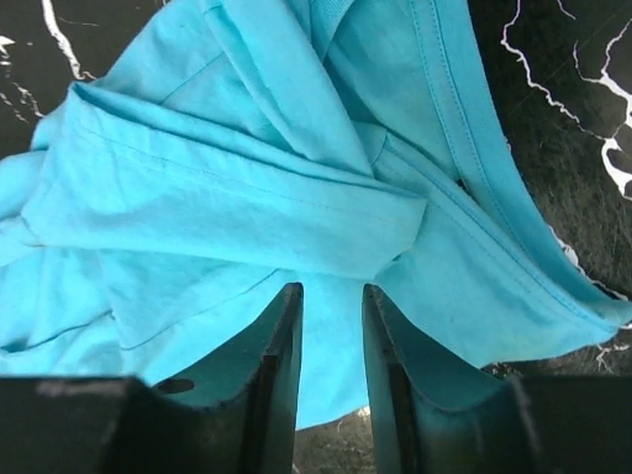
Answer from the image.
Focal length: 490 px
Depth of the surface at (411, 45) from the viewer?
201 millimeters
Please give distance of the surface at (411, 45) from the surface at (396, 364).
157 millimeters
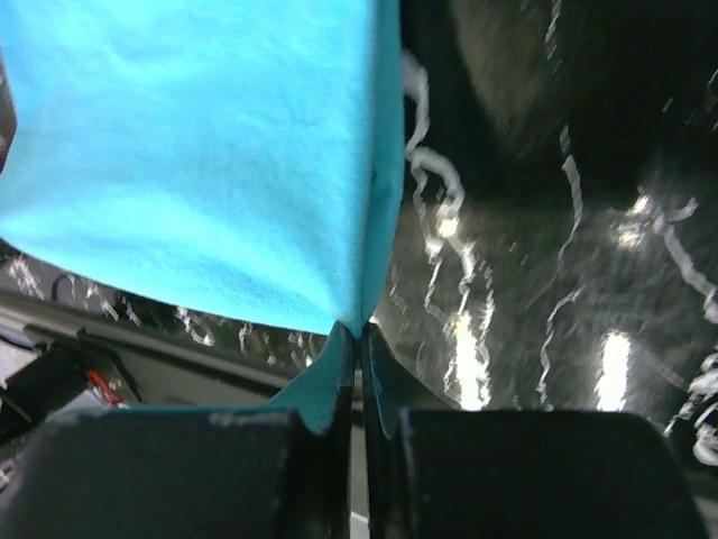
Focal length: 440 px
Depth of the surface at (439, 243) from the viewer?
183 millimeters
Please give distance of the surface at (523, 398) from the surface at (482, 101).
137 millimeters
